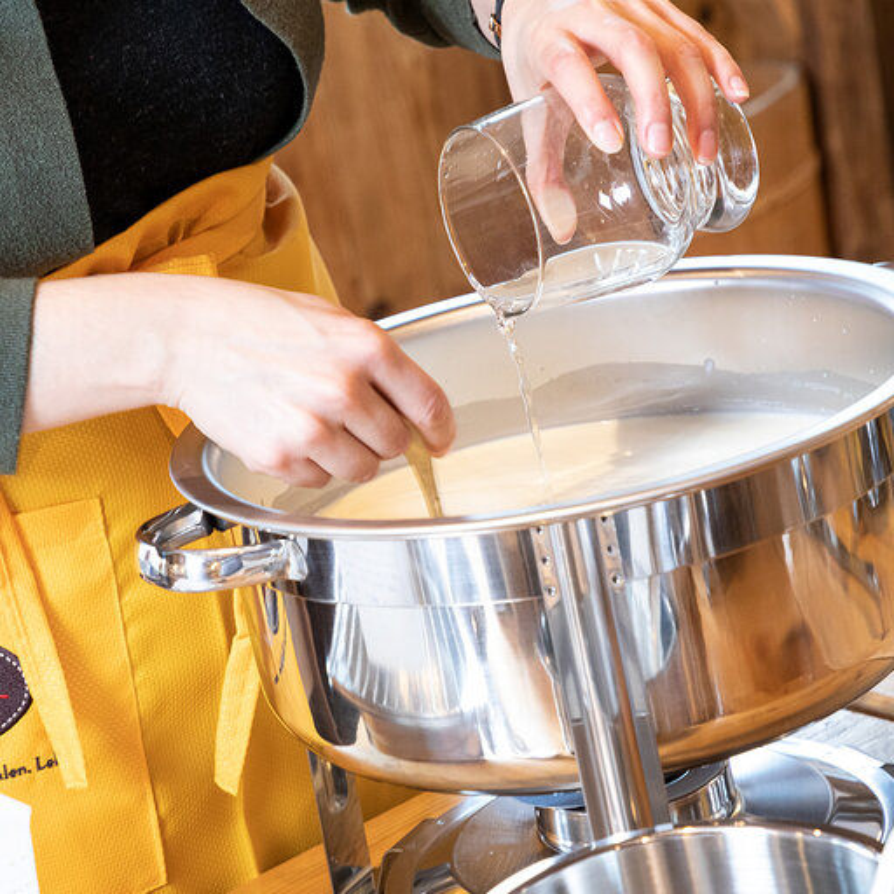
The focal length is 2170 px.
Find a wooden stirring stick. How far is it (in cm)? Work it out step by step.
Position in the image: (423, 472)
Edges: (411, 426), (437, 517)
Size in pixels = √((437 - 411)² + (517 - 426)²) = 95 px
Actual size ≈ 5.2 cm
Distance = focal length × actual size / size in pixels = 2170 × 5.2 / 95 = 118.8 cm
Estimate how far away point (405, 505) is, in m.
1.331
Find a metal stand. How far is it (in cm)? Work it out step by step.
Position in the image: (601, 681)
Edges: (570, 524), (629, 835)
Size in pixels = √((629 - 570)² + (835 - 524)²) = 317 px
Actual size ≈ 14.8 cm
Distance = focal length × actual size / size in pixels = 2170 × 14.8 / 317 = 101.3 cm
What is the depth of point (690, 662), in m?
1.016
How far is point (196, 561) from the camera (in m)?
1.075
